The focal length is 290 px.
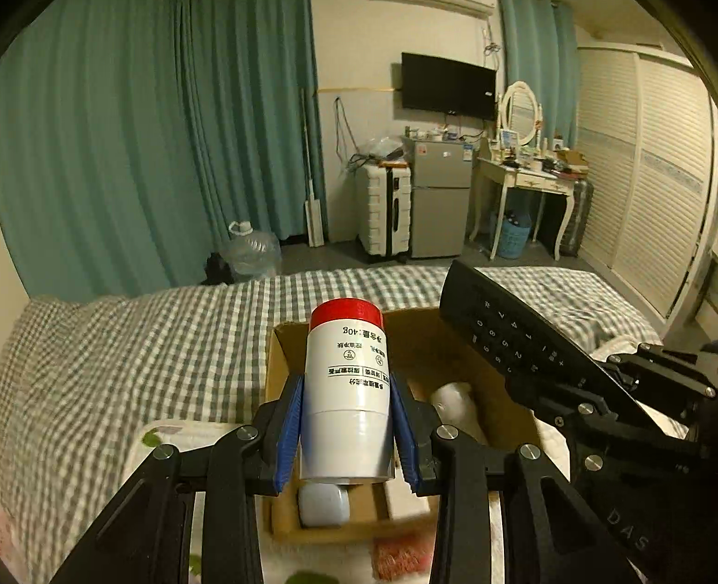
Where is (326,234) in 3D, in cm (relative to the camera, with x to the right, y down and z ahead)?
(-25.7, -45.7, 221.8)

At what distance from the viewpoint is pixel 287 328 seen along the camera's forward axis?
259 millimetres

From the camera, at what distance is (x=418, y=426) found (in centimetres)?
8.3

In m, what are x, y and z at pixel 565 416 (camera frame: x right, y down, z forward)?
(0.085, 0.049, 0.085)

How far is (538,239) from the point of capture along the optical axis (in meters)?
2.22

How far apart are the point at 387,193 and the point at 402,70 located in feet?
3.06

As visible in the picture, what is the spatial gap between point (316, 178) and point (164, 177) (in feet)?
3.52

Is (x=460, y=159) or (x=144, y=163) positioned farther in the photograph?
(x=460, y=159)

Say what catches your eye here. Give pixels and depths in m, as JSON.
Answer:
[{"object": "bed", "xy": [124, 351], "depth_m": 0.331}, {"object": "bottle", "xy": [347, 388], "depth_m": 0.095}]

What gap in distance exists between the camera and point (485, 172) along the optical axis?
5.875 feet

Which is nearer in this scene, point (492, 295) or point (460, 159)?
point (492, 295)

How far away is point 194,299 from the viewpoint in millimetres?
441

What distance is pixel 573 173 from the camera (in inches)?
61.54

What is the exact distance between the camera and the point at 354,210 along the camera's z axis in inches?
82.46

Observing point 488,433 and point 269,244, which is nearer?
point 488,433

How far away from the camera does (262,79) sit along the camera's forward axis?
1463 millimetres

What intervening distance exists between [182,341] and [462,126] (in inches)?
85.84

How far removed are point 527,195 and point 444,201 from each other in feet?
3.06
